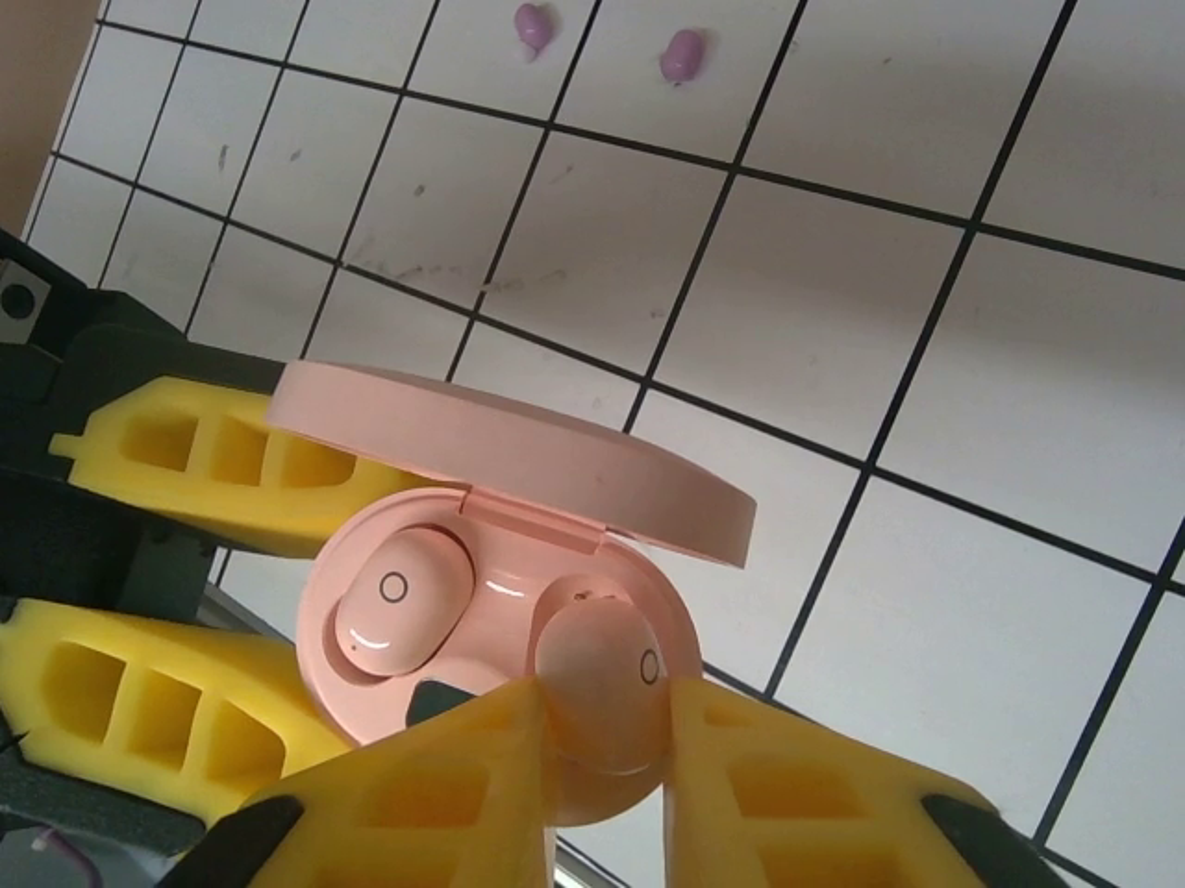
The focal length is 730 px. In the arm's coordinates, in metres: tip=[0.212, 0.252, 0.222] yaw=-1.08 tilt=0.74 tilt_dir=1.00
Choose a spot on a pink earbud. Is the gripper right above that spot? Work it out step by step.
Pink earbud: at (598, 661)
Going straight down, the gripper lands at: (608, 721)
Error right in the image ~ 0.003 m
Error up in the image ~ 0.008 m
Image right, in the arm's axes = (cos(yaw), sin(yaw)) = (cos(-1.08), sin(-1.08)) = (0.471, -0.882)
Image up, in the arm's axes = (-sin(yaw), cos(yaw)) = (0.882, 0.471)
Move = error right * image right + error up * image up = 0.003 * (0.471, -0.882) + 0.008 * (0.882, 0.471) = (0.008, 0.001) m
New position = tip + move = (0.212, 0.252) + (0.008, 0.001) = (0.220, 0.253) m
Distance to move = sqrt(0.008**2 + 0.001**2) = 0.008 m
Lined up (within 0.02 m)? 0.008 < 0.02, so yes
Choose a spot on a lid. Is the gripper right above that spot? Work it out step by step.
Lid: at (521, 452)
Going straight down, the gripper lands at: (608, 721)
Error right in the image ~ 0.006 m (measured parallel to the ground, though from here the point appears left of the landing spot)
Error up in the image ~ 0.030 m
Image right, in the arm's axes = (cos(yaw), sin(yaw)) = (cos(-1.08), sin(-1.08)) = (0.471, -0.882)
Image up, in the arm's axes = (-sin(yaw), cos(yaw)) = (0.882, 0.471)
Move = error right * image right + error up * image up = 0.006 * (0.471, -0.882) + 0.030 * (0.882, 0.471) = (0.029, 0.009) m
New position = tip + move = (0.212, 0.252) + (0.029, 0.009) = (0.241, 0.261) m
Distance to move = sqrt(0.029**2 + 0.009**2) = 0.030 m
Lined up (within 0.02 m)? 0.030 >= 0.02, so no
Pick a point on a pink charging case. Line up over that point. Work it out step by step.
Pink charging case: at (491, 574)
Going straight down, the gripper lands at: (608, 721)
Error right in the image ~ -0.017 m
Error up in the image ~ 0.019 m
Image right, in the arm's axes = (cos(yaw), sin(yaw)) = (cos(-1.08), sin(-1.08)) = (0.471, -0.882)
Image up, in the arm's axes = (-sin(yaw), cos(yaw)) = (0.882, 0.471)
Move = error right * image right + error up * image up = -0.017 * (0.471, -0.882) + 0.019 * (0.882, 0.471) = (0.009, 0.024) m
New position = tip + move = (0.212, 0.252) + (0.009, 0.024) = (0.221, 0.276) m
Distance to move = sqrt(0.009**2 + 0.024**2) = 0.026 m
Lined up before the move (within 0.02 m)? 0.026 >= 0.02, so no
